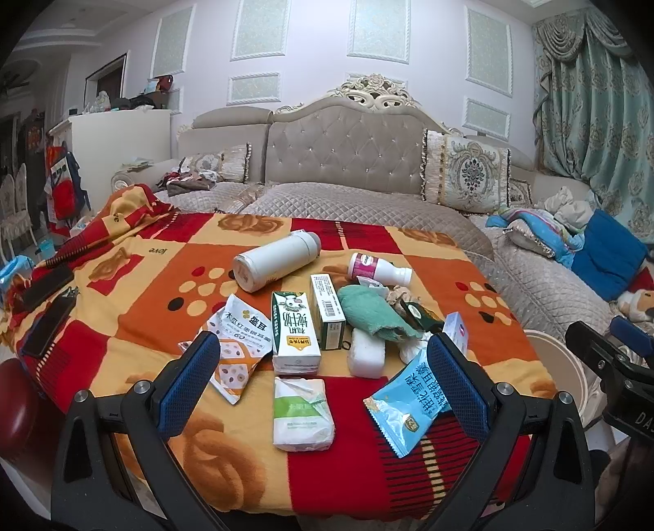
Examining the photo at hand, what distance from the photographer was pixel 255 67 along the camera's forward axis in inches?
60.12

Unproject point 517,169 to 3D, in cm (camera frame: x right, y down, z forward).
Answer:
(161.2, -80.8, 151.5)

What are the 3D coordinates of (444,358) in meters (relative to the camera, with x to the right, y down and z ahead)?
(0.049, 0.037, 0.090)

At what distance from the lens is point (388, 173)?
62.40 inches

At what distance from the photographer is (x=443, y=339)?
3.80 inches

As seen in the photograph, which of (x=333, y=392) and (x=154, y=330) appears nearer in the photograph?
(x=333, y=392)

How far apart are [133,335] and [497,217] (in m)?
1.754

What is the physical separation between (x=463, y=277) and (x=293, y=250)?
360 millimetres

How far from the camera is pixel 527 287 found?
0.863m

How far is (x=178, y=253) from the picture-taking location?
1.618 feet

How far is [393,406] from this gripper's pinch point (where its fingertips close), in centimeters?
15.2

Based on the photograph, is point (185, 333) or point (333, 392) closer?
point (333, 392)

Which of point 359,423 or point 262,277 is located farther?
point 262,277

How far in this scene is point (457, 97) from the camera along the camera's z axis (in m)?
1.477

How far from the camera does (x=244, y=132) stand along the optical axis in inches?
65.49

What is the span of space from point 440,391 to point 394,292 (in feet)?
0.562

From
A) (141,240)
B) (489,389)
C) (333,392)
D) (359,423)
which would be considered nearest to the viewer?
(489,389)

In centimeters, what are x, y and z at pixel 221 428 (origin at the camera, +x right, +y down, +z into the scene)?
(-10.0, 15.8, 19.4)

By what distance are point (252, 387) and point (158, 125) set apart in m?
2.332

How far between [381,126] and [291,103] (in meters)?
0.740

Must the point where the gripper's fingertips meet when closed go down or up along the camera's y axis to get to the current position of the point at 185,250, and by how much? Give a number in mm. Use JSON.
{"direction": "up", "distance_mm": 73}

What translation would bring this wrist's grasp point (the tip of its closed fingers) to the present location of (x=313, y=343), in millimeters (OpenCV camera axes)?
(-11, 49, 135)

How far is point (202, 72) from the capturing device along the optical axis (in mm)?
1538

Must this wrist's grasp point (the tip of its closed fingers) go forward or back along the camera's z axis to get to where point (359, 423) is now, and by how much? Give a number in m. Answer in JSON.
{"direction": "forward", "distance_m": 0.086}

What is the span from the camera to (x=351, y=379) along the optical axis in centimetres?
26.6

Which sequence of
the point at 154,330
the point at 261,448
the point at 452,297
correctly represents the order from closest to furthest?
1. the point at 261,448
2. the point at 154,330
3. the point at 452,297

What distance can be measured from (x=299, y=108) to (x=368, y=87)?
54.9 cm
